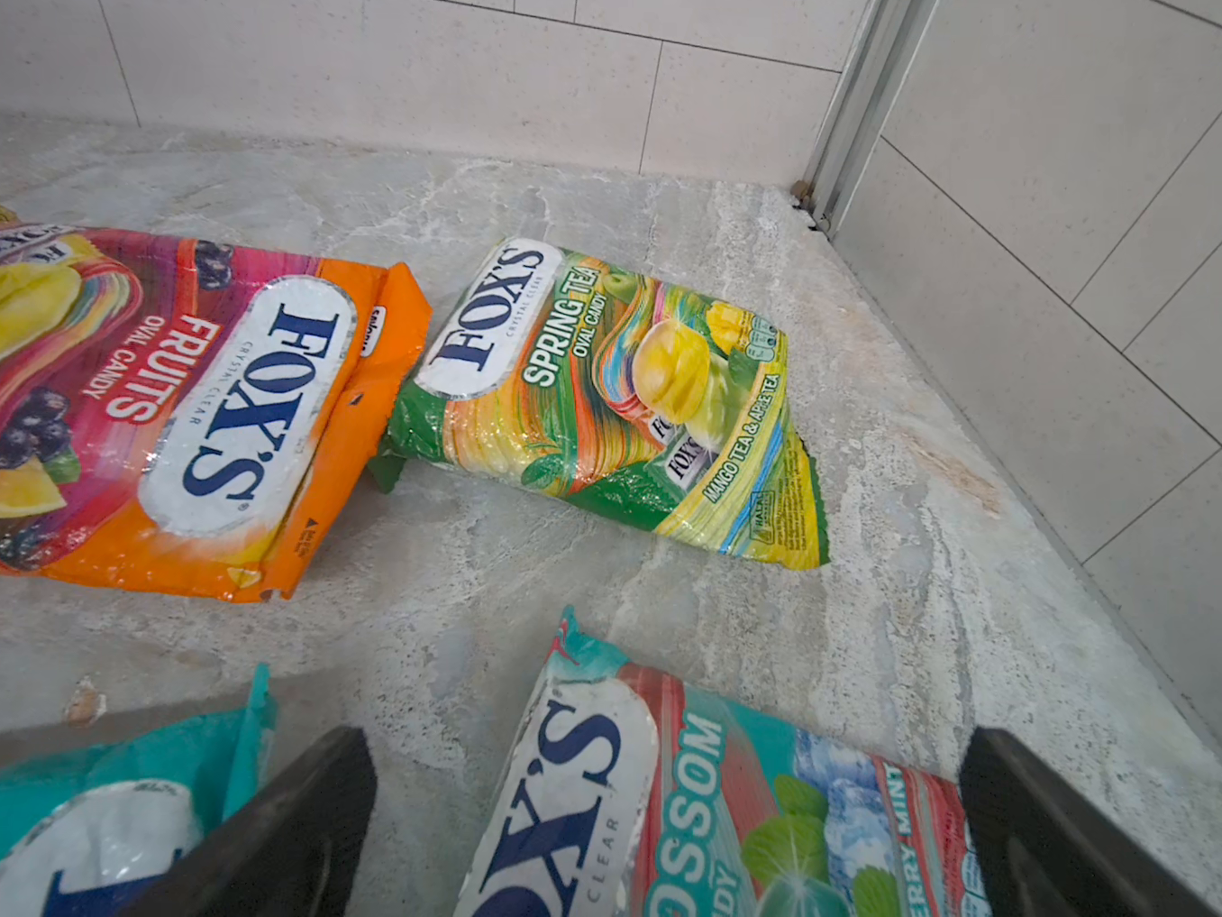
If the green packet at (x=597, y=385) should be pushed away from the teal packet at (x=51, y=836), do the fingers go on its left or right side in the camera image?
Left
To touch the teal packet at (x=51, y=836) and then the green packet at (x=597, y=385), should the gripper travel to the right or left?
Right
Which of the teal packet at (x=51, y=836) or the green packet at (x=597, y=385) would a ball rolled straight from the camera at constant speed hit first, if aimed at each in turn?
The teal packet
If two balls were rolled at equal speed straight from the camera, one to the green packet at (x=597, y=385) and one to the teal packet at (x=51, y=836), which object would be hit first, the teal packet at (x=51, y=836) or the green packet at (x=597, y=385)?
The teal packet
